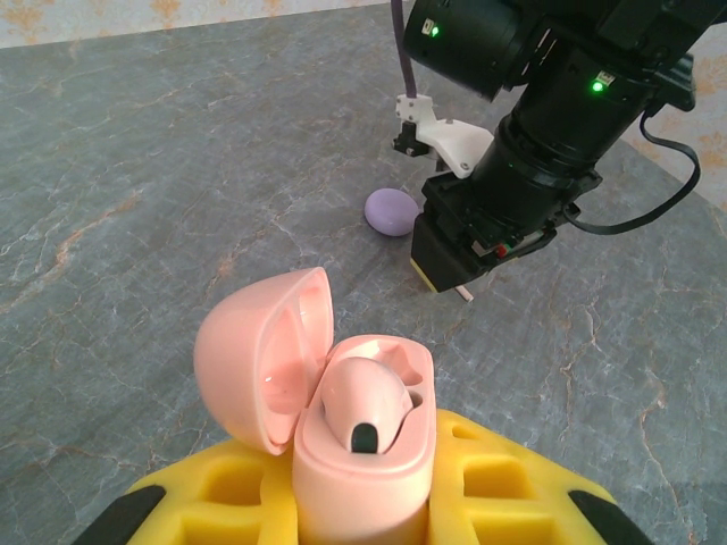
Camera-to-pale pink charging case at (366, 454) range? 5.8 centimetres.
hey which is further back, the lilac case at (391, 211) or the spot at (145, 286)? The lilac case at (391, 211).
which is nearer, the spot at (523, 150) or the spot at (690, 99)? The spot at (690, 99).
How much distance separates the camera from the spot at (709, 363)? 39.1 centimetres.
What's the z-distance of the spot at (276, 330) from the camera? 7.4 centimetres.
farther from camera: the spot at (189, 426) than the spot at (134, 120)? No.
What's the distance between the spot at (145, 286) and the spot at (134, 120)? 19.2 centimetres.
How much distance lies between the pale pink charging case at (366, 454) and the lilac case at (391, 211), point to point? 34.3 centimetres.
